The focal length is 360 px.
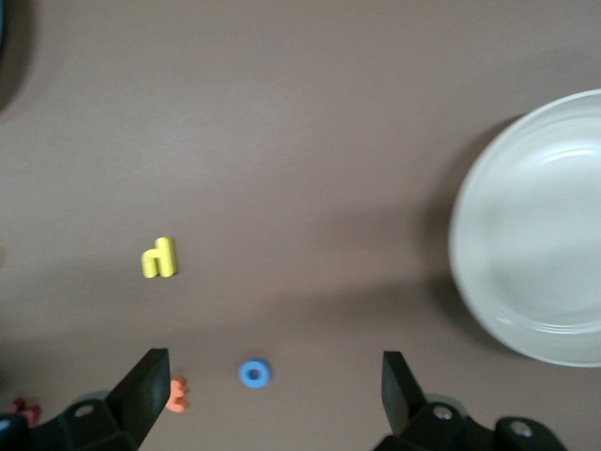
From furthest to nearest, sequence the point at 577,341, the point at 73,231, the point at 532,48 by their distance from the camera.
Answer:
the point at 73,231, the point at 577,341, the point at 532,48

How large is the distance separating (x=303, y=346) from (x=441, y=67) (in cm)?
24.8

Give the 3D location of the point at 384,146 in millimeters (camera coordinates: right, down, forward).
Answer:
(63, -62, 280)

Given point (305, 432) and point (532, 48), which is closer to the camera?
point (532, 48)

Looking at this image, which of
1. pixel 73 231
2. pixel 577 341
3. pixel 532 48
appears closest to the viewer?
pixel 532 48

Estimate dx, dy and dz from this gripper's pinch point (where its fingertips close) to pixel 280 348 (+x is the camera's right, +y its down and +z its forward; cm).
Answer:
(-0.9, 4.5, 15.0)

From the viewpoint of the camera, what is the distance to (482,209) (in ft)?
0.90

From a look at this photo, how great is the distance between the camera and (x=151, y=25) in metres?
0.28

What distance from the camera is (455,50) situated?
265 mm

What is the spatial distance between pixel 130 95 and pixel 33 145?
3.84 inches

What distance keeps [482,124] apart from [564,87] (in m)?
0.06

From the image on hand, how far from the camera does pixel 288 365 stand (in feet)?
1.04

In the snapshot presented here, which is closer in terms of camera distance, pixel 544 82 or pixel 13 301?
pixel 544 82

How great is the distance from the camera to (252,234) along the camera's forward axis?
300mm

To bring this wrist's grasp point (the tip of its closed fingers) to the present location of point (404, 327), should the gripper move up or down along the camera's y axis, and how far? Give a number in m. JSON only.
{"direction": "down", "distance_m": 0.024}

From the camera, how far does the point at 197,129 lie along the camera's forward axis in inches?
11.44

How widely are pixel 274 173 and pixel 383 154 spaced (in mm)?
87

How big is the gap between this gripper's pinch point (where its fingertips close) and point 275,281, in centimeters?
14.2

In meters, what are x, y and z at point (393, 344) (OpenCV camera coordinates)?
(0.077, 0.099, 0.305)

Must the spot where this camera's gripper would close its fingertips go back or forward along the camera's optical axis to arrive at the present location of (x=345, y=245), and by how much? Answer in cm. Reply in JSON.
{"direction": "forward", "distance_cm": 13.2}

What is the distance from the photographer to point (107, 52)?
0.940ft

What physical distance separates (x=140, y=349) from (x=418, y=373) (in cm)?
24.6

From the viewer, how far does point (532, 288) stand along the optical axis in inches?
11.18

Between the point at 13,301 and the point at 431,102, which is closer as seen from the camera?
the point at 431,102

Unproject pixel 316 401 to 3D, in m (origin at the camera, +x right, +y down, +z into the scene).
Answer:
(0.012, 0.154, 0.319)

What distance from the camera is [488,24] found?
26.1cm

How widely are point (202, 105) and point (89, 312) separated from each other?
0.21m
